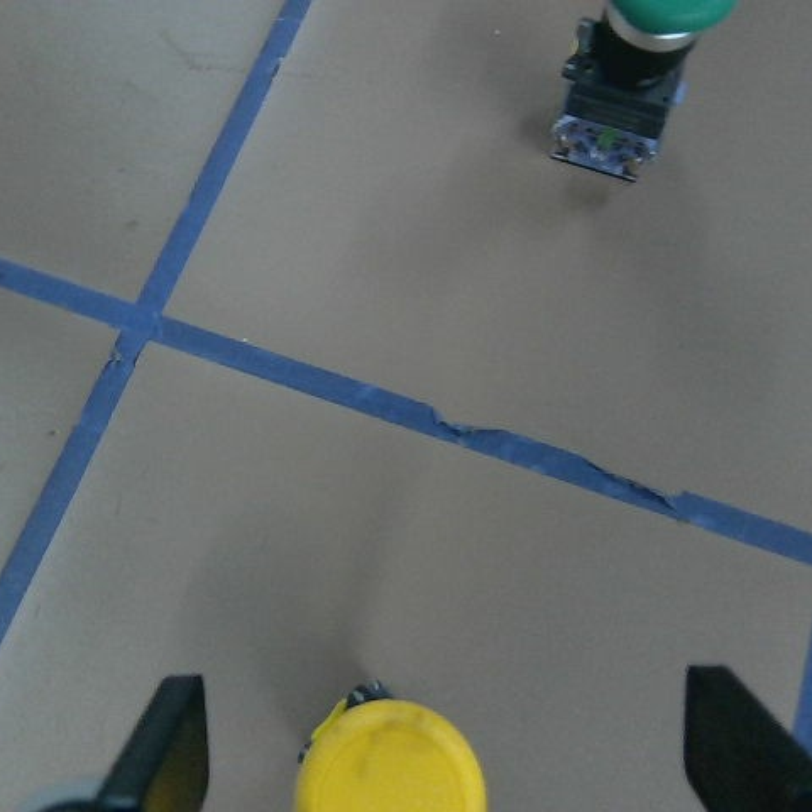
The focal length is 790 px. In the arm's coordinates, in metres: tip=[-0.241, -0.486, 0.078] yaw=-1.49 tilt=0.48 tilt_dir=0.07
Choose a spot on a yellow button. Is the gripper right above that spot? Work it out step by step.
Yellow button: pixel (388, 757)
Going straight down, the gripper lands at: (424, 696)
Offset right in the picture ≈ -0.011 m
Offset up in the picture ≈ -0.013 m
Picture right, in the arm's axes = (cos(yaw), sin(yaw)) = (cos(-1.49), sin(-1.49)) = (0.081, -0.997)
Picture up, in the arm's axes = (-sin(yaw), cos(yaw)) = (0.997, 0.081)
Move = offset right · picture right + offset up · picture up = -0.011 · (0.081, -0.997) + (-0.013) · (0.997, 0.081) = (-0.014, 0.010) m
Goal = tip + move = (-0.241, -0.486) + (-0.014, 0.010) = (-0.255, -0.476) m
Length of the move = √((-0.014)² + 0.010²) = 0.017 m
Lined up (within 0.02 m)? 0.017 < 0.02, so yes
